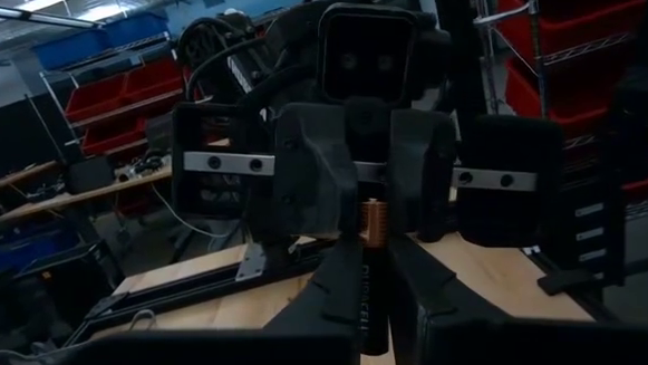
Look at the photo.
Question: How far back from the lens is the point at (x=13, y=89)? Round it.
Answer: 12 ft

Question: distance from camera to the point at (x=131, y=42)? Round it.
Answer: 11 ft

Question: So how far away from us is the point at (x=131, y=134) in this picture? Round it.
Answer: 10 ft

